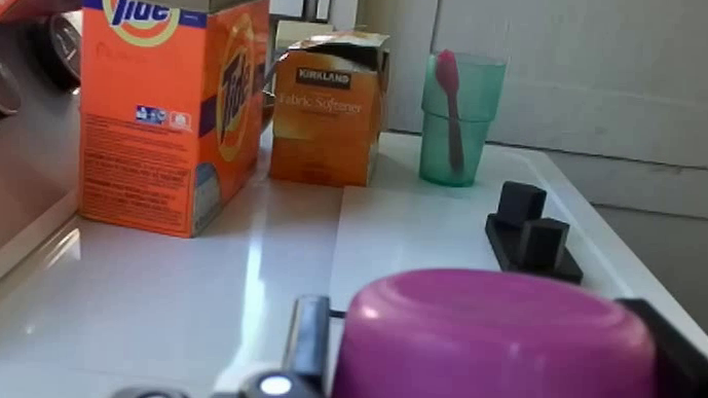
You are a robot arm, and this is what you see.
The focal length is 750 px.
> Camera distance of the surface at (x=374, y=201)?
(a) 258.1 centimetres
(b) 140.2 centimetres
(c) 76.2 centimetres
(c)
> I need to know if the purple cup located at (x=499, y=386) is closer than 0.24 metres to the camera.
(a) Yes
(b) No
(a)
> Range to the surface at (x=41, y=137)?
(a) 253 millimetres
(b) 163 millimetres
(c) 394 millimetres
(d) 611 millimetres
(d)
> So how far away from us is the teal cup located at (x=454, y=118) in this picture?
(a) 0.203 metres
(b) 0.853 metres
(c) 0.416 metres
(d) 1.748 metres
(b)
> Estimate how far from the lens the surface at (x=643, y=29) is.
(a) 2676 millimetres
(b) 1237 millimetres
(b)
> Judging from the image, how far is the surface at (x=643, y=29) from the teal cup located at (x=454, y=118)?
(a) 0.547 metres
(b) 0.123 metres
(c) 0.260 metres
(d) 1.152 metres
(a)
